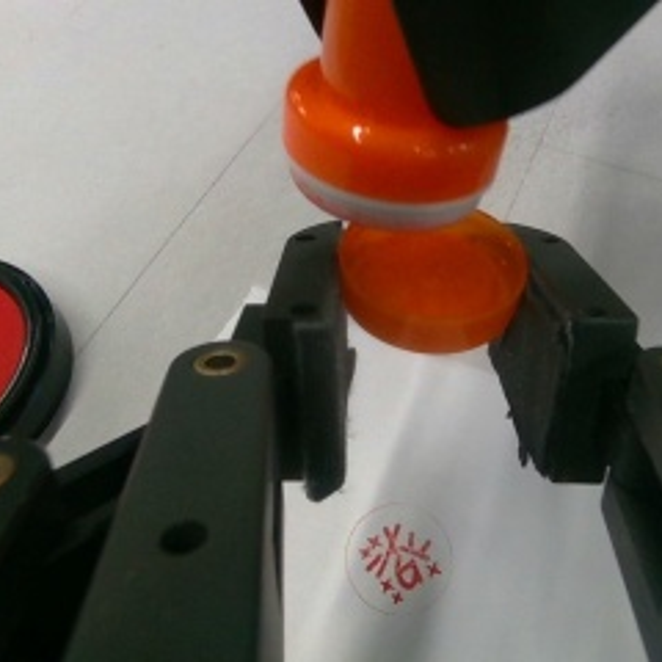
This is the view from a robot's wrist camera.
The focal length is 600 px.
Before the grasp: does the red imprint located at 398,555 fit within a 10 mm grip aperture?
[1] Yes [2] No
2
